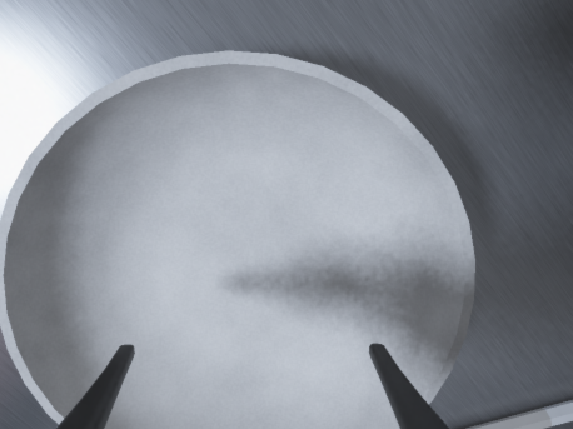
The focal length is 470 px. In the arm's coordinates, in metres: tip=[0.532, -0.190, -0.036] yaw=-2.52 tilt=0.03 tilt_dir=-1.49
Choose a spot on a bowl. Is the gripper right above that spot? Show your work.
Bowl: pixel (234, 265)
Where the gripper would land: (249, 284)
Gap right in the picture ≈ -0.005 m
Gap up in the picture ≈ 0.007 m
Picture right, in the arm's axes = (cos(yaw), sin(yaw)) = (cos(-2.52), sin(-2.52)) = (-0.813, -0.582)
Picture up, in the arm's axes = (-sin(yaw), cos(yaw)) = (0.582, -0.813)
Move = gap right × picture right + gap up × picture up = -0.005 × (-0.813, -0.582) + 0.007 × (0.582, -0.813) = (0.008, -0.003) m
Target = tip + move = (0.532, -0.190) + (0.008, -0.003) = (0.540, -0.193) m
Length of the move = √(0.008² + (-0.003)²) = 0.009 m
Lined up (within 0.02 m)? 0.009 < 0.02, so yes
